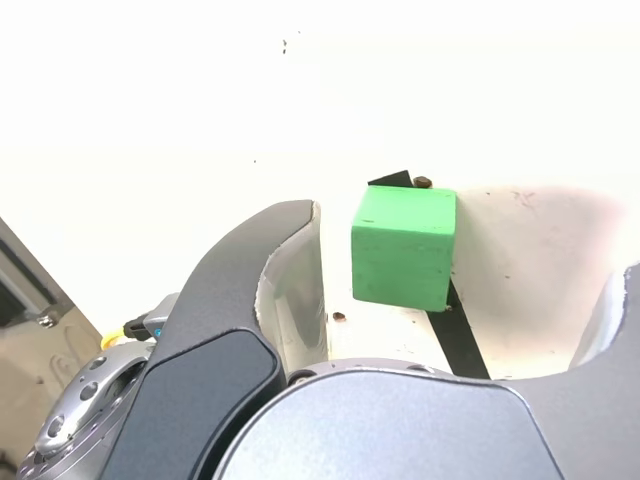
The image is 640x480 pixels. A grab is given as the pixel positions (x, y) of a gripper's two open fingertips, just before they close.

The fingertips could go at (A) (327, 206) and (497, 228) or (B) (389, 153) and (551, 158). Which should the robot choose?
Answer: A

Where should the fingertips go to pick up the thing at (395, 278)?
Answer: [[342, 226], [475, 242]]

